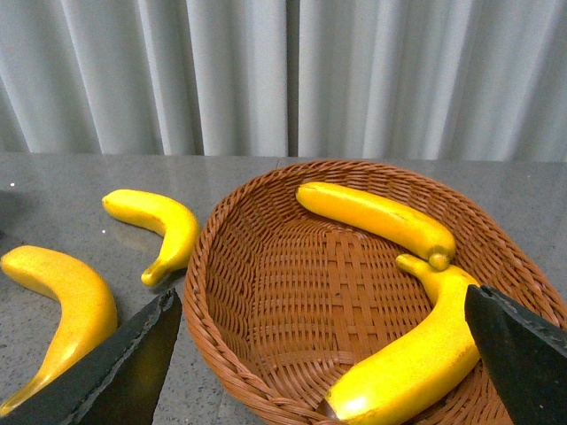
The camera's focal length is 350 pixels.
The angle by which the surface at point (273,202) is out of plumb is 19 deg.
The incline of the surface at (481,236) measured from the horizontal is 70 deg.
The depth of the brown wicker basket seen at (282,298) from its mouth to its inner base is 5.9 centimeters.
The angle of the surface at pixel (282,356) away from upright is 88 deg.
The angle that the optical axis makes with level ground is 29 deg.
